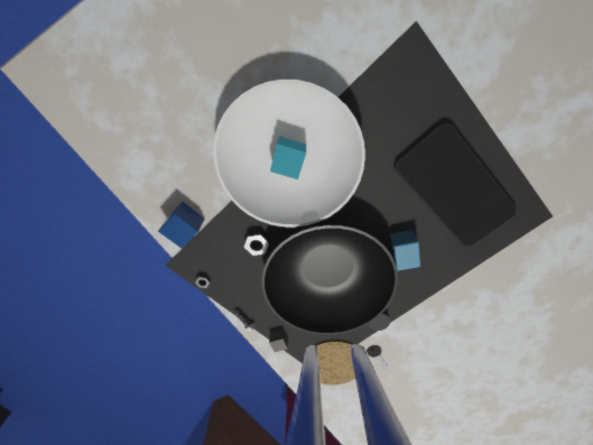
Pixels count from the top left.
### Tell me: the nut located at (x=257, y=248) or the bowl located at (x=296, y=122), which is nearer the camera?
bowl

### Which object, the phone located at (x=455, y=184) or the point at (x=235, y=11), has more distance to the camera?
phone located at (x=455, y=184)

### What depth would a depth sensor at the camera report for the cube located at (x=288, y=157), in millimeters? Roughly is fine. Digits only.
370

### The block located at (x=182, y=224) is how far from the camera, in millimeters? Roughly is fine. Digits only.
411

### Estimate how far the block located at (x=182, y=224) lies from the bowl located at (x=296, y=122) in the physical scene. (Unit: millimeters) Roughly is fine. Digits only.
165

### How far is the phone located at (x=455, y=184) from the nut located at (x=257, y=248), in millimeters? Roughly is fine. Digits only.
240

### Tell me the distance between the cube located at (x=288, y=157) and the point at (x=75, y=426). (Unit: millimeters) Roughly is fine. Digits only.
2541

